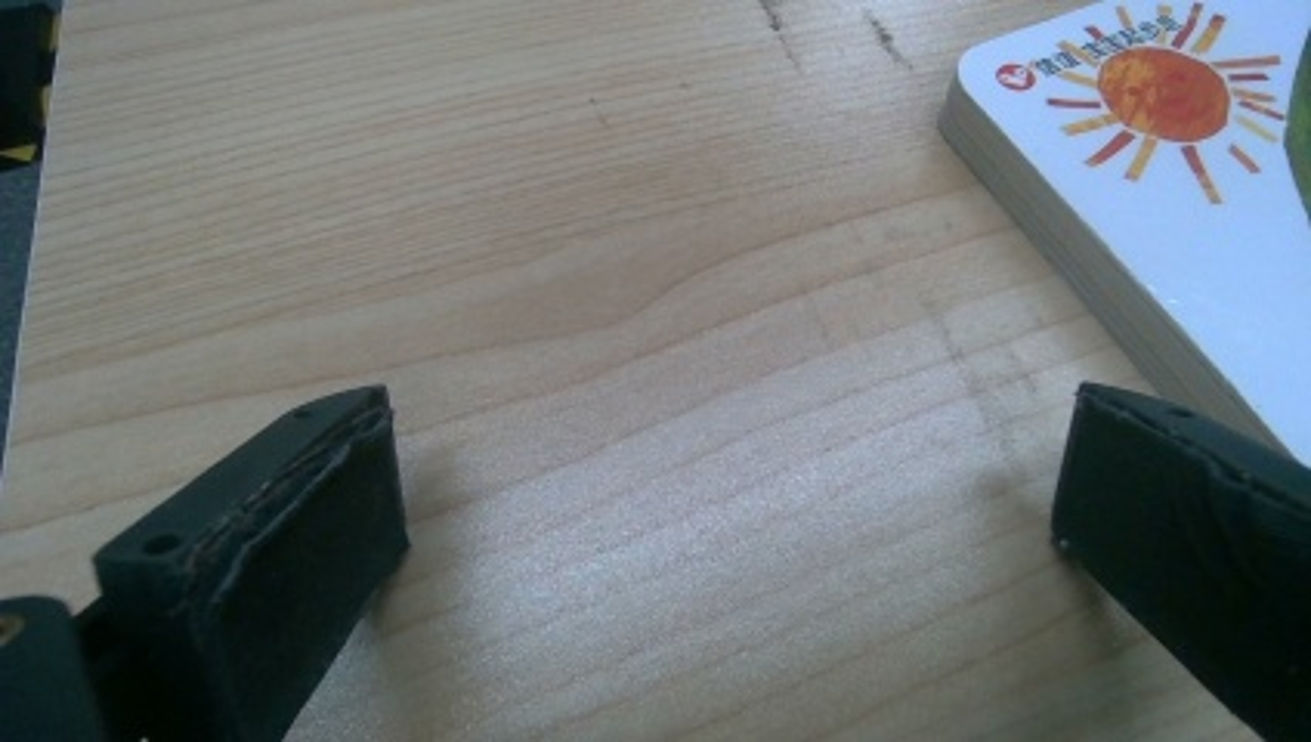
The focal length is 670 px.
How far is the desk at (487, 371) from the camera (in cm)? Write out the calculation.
Actual size ≈ 18.2 cm
Opposite edges: (23, 371), (1136, 371)
Size in the image = 1136 − 23 = 1113 px
Distance = focal length × actual size / size in the image = 670 × 18.2 / 1113 = 11.0 cm
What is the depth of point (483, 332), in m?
0.112
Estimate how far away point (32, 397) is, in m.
0.108
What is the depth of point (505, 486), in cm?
10.0
